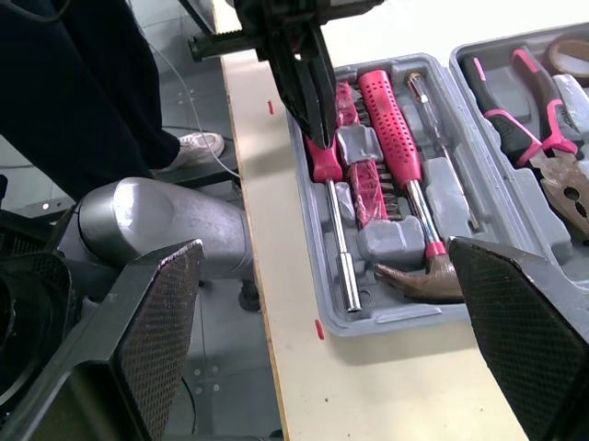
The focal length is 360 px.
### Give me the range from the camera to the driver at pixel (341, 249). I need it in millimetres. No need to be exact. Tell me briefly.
Seen from the camera, the driver at pixel (341, 249) lies at a depth of 214 millimetres.

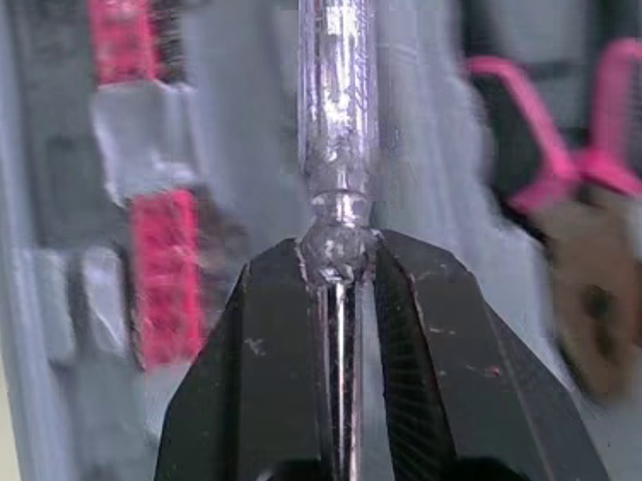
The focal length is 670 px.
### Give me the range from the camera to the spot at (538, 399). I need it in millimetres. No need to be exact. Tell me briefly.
Seen from the camera, the spot at (538, 399) lies at a depth of 65 millimetres.

